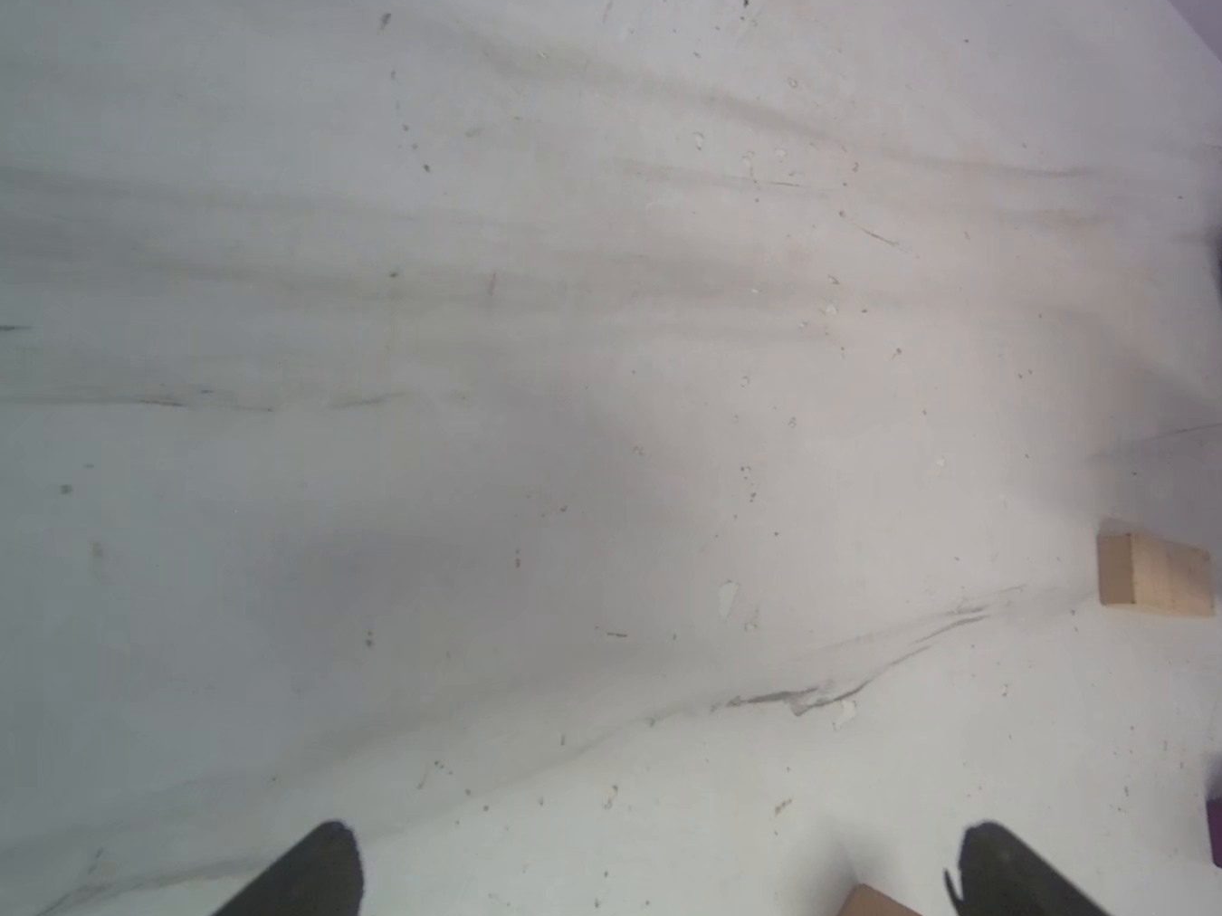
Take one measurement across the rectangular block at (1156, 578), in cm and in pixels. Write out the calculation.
True size: about 3.0 cm
Edges: (1156, 537), (1156, 613)
Apparent size = 613 - 537 = 76 px
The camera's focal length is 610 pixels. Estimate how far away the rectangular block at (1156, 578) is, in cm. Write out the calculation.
Depth = focal length * true size / apparent size = 610 * 3.0 / 76 = 24.1 cm
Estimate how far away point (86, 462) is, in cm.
12.5
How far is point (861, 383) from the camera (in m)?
0.216
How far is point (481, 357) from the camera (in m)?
0.161
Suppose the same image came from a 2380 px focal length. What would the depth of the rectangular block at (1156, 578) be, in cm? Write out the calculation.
Depth = focal length * true size / apparent size = 2380 * 3.0 / 76 = 93.9 cm
